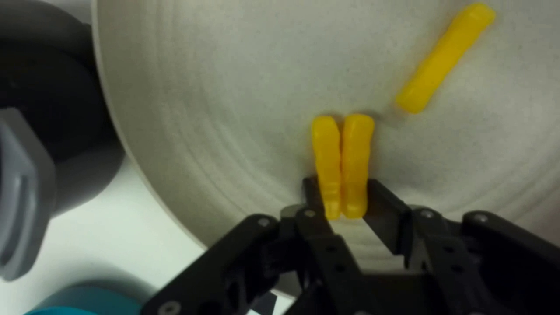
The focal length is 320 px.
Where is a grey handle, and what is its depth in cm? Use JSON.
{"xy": [28, 188], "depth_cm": 10.1}
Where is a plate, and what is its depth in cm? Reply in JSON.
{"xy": [224, 71], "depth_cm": 16.5}
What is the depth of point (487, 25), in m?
0.142
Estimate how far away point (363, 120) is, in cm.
15.6
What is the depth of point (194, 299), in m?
0.084
